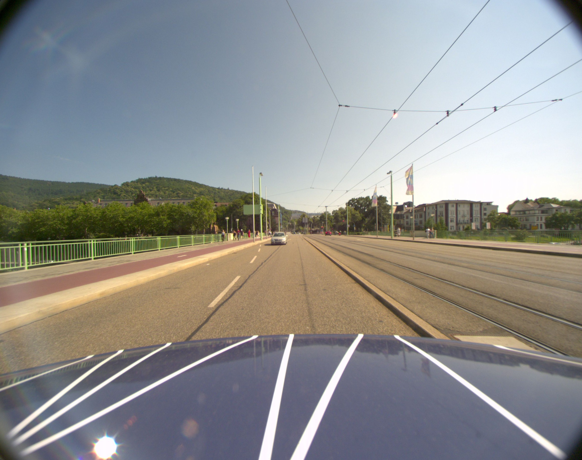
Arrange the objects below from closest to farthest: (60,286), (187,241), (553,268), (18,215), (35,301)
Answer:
1. (35,301)
2. (60,286)
3. (553,268)
4. (187,241)
5. (18,215)

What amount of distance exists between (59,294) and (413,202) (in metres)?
30.8

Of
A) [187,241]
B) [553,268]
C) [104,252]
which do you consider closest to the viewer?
[553,268]

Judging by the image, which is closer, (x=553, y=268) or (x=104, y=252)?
(x=553, y=268)

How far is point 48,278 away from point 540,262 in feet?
67.2

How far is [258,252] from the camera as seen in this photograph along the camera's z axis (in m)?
16.1

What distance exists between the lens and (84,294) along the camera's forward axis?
17.0 feet

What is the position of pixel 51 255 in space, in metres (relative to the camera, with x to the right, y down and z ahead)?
(-9.95, 0.96, 8.46)

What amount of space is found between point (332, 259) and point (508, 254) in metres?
11.7

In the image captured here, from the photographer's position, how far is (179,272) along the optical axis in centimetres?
844

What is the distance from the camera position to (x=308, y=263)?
33.7 ft

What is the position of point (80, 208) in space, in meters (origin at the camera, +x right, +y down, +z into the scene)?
(-71.58, -8.05, 69.11)

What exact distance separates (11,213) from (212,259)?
105909 millimetres

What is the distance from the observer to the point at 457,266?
8150mm

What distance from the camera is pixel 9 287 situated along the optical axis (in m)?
5.85

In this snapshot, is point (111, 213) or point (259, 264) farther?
point (111, 213)

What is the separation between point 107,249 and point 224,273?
24.9 ft

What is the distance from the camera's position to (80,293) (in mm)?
5262

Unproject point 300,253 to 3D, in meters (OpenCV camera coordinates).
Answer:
(0.64, 1.51, 14.93)

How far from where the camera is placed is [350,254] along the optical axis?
12492mm

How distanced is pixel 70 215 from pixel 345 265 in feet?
321

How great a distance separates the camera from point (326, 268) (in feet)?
28.3

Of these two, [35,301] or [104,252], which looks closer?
[35,301]
